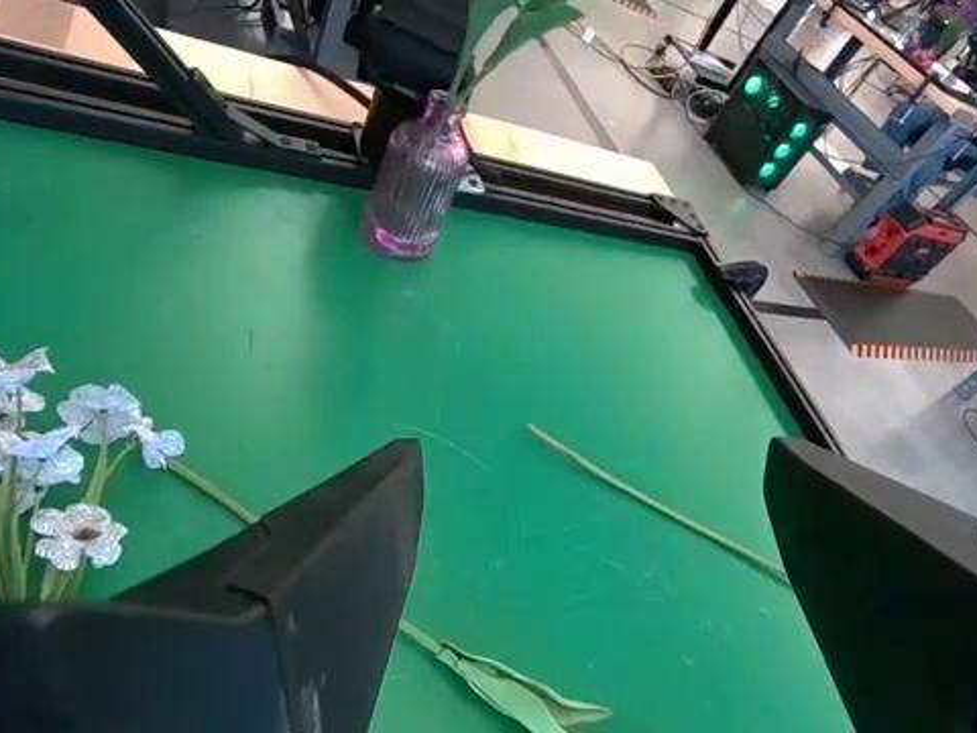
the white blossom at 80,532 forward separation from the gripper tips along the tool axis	13.7 cm
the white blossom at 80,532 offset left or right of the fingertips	left 20.0 cm
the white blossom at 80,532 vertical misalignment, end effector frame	down 10.8 cm
